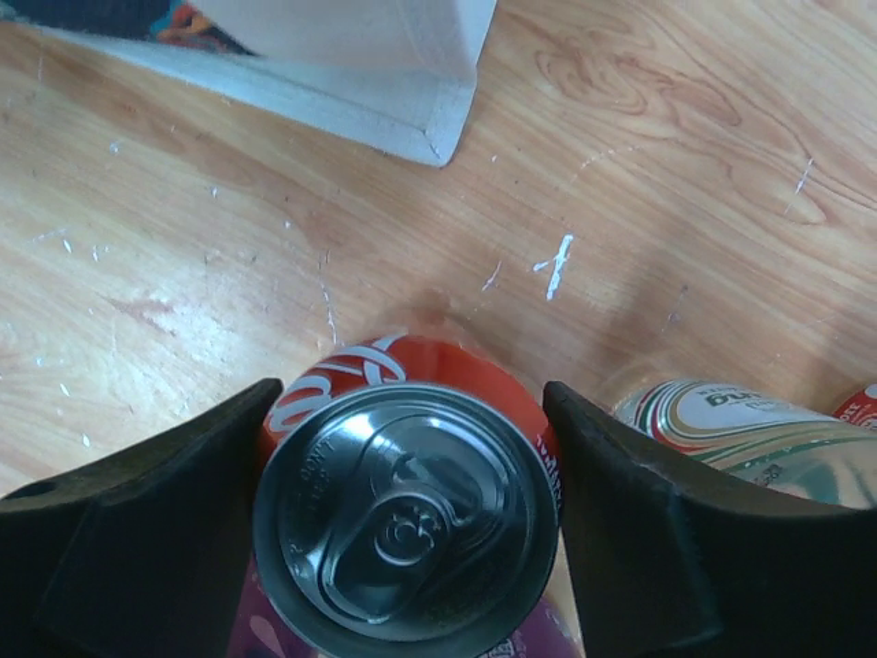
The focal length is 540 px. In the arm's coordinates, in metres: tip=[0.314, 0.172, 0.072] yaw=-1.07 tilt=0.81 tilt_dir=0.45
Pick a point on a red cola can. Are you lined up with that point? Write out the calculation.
Red cola can: at (411, 535)
Spot straight below the gripper: (411, 395)
Error right in the image ≈ -0.001 m
Error up in the image ≈ -0.016 m
Image right, in the arm's axes = (cos(yaw), sin(yaw)) = (cos(-1.07), sin(-1.07)) = (0.480, -0.877)
Image up, in the arm's axes = (-sin(yaw), cos(yaw)) = (0.877, 0.480)
Move = error right × image right + error up × image up = -0.001 × (0.480, -0.877) + (-0.016) × (0.877, 0.480) = (-0.015, -0.007) m
New position = tip + move = (0.314, 0.172) + (-0.015, -0.007) = (0.299, 0.165) m
Length of the move = √((-0.015)² + (-0.007)²) = 0.017 m
Lined up (within 0.02 m)? 0.017 < 0.02, so yes
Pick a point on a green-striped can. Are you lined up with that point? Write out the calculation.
Green-striped can: at (726, 425)
Spot straight below the gripper: (411, 395)
Error right in the image ≈ 0.086 m
Error up in the image ≈ -0.008 m
Image right, in the arm's axes = (cos(yaw), sin(yaw)) = (cos(-1.07), sin(-1.07)) = (0.480, -0.877)
Image up, in the arm's axes = (-sin(yaw), cos(yaw)) = (0.877, 0.480)
Move = error right × image right + error up × image up = 0.086 × (0.480, -0.877) + (-0.008) × (0.877, 0.480) = (0.034, -0.079) m
New position = tip + move = (0.314, 0.172) + (0.034, -0.079) = (0.348, 0.093) m
Length of the move = √(0.034² + (-0.079)²) = 0.086 m
Lined up (within 0.02 m)? 0.086 ≥ 0.02, so no
